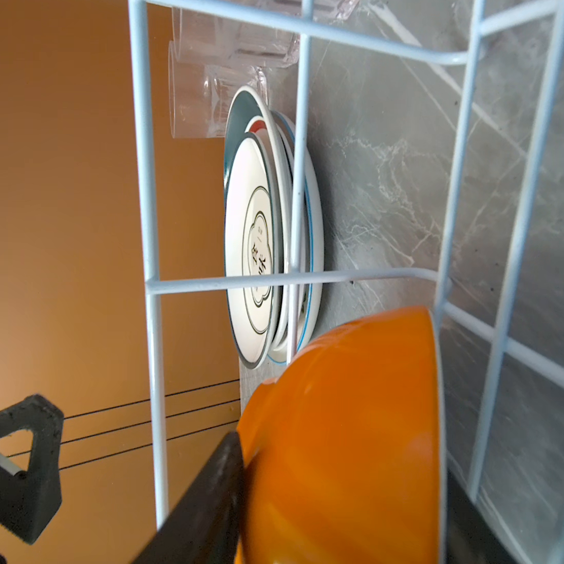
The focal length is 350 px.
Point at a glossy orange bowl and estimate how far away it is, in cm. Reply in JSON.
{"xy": [321, 529], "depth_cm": 6.7}
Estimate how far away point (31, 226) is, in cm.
49.6
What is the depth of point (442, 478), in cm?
6.9
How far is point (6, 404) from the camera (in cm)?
49.9
